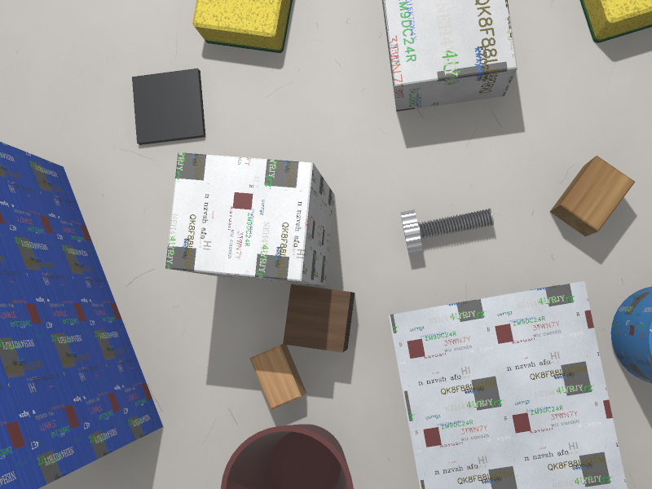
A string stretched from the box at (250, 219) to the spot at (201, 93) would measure 17.0 cm.
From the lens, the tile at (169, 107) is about 54.2 cm away.
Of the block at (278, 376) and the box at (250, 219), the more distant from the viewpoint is the block.
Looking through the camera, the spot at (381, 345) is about 52.0 cm away.
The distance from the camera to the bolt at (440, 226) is 50.4 cm.
